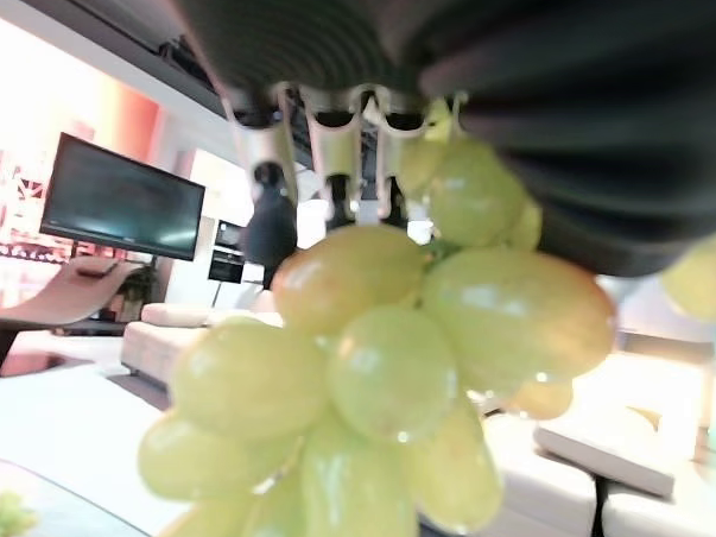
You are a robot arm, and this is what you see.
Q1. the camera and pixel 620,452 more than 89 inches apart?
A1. No

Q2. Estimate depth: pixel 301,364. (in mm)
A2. 77 millimeters

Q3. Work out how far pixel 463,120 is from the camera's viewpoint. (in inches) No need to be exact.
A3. 3 inches

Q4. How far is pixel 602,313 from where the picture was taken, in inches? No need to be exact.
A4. 3 inches

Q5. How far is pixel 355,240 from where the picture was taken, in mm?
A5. 92 millimeters

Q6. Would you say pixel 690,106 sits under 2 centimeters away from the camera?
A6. No

